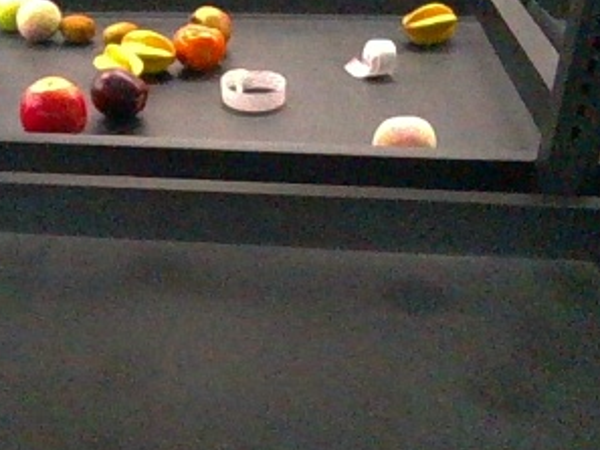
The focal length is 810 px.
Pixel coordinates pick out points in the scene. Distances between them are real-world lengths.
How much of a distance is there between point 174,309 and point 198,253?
0.099m

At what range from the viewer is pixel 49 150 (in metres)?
0.941

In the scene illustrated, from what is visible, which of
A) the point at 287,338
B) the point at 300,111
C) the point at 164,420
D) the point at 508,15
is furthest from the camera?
the point at 508,15

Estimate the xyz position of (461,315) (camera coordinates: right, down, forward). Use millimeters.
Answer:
(156, 89, 822)

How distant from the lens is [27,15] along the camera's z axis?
1.397 metres

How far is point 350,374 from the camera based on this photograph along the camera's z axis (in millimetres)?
742

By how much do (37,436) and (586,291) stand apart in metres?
0.561

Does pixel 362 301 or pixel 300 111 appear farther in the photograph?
pixel 300 111

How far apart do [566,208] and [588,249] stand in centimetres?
5.7

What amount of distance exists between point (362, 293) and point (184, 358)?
20.2 centimetres

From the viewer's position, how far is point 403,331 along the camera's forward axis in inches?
31.32

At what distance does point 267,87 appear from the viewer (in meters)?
1.224

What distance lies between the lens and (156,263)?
0.864 m

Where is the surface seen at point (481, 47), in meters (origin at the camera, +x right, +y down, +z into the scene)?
(0.312, -0.310, 1.438)

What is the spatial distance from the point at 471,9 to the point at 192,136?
28.27 inches

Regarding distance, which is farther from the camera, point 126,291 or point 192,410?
point 126,291

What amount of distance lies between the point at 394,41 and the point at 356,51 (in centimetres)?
9.6

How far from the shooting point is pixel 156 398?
697mm

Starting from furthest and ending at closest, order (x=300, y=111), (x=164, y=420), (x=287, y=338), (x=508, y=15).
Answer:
1. (x=508, y=15)
2. (x=300, y=111)
3. (x=287, y=338)
4. (x=164, y=420)

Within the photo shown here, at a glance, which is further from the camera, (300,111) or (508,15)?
(508,15)

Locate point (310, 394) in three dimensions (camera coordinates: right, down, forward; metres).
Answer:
(0.007, 0.148, 0.717)

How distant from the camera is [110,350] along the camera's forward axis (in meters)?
0.744

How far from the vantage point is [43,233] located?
89.5 centimetres
